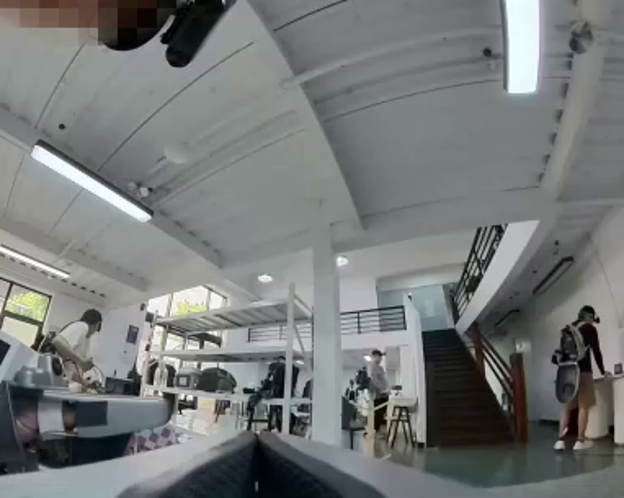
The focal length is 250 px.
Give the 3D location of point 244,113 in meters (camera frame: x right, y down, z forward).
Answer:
(-0.492, -1.101, 1.879)

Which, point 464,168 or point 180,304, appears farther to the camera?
point 180,304

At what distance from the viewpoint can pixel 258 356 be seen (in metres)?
2.369

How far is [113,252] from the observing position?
3286 millimetres

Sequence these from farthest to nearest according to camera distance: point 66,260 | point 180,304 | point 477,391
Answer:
point 180,304
point 477,391
point 66,260

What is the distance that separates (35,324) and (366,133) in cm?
712.7

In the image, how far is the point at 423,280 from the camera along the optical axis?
30.053ft

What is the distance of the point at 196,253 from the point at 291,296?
1.726 metres

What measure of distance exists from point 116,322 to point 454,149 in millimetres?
7086

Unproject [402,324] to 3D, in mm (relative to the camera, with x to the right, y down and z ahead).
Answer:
(3309, 2549, 8524)

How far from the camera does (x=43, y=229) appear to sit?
97.99 inches

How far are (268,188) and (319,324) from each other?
4.969 ft

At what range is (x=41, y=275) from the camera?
3.462m

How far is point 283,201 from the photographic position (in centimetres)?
279.1

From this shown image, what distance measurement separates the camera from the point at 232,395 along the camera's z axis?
198.8 cm

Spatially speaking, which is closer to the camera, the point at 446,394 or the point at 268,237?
the point at 268,237

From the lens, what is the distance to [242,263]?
133.39 inches

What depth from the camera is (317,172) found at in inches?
97.22

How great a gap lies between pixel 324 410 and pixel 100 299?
5.909m

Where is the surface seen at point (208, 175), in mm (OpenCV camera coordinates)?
(-1004, -774, 2357)

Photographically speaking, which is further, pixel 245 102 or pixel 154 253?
pixel 154 253

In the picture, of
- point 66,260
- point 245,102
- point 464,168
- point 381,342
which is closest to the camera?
point 245,102

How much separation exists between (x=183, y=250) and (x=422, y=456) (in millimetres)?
4559
